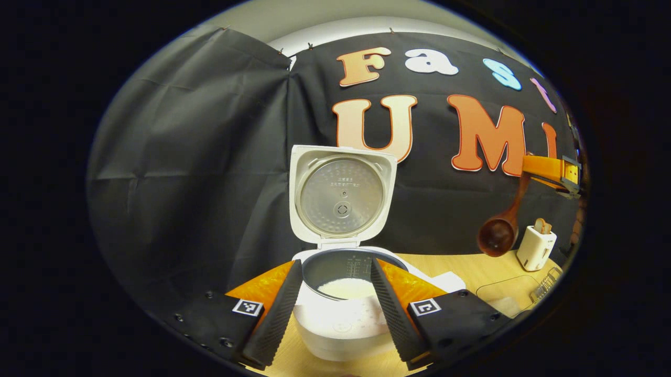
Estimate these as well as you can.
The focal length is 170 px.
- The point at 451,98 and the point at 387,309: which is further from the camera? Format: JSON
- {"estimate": "point at 451,98"}
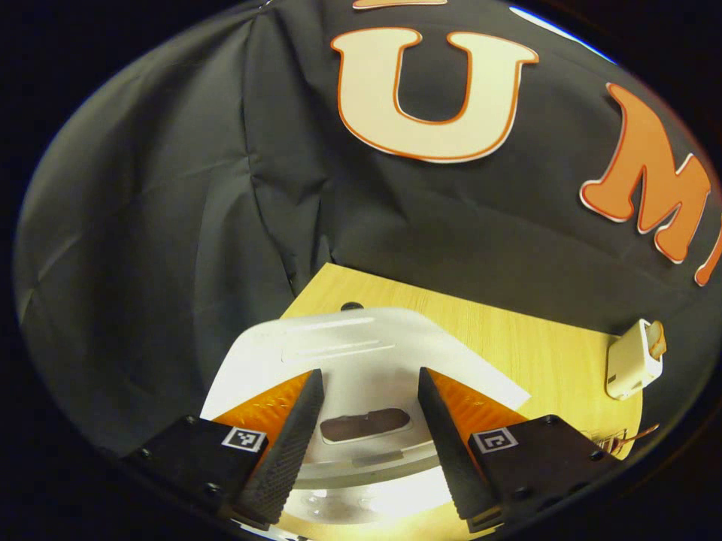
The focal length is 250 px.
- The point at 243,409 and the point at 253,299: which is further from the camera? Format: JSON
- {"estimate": "point at 253,299"}
